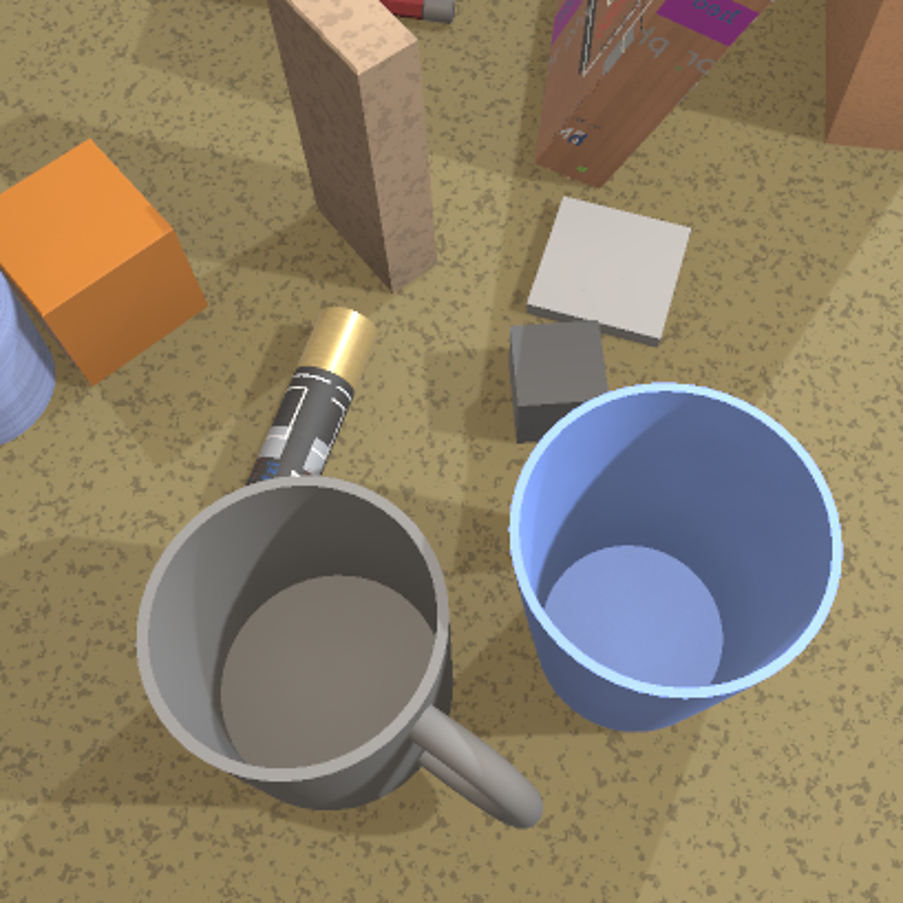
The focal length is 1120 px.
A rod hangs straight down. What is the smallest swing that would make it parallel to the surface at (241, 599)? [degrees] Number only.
1
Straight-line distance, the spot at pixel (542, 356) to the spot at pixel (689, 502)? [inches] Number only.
2.7
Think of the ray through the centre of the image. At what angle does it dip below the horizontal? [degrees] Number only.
66
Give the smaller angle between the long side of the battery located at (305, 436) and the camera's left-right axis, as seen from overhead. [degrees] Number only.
72
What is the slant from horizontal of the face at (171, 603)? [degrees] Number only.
89
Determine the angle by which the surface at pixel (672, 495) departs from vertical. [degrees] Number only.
6
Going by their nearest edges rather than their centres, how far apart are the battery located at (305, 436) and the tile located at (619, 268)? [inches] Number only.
2.1
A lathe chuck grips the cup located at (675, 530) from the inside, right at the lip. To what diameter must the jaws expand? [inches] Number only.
2.9
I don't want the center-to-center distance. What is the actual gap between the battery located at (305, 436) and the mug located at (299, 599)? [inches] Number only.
0.6
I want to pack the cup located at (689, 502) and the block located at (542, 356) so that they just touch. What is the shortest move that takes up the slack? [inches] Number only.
1.4
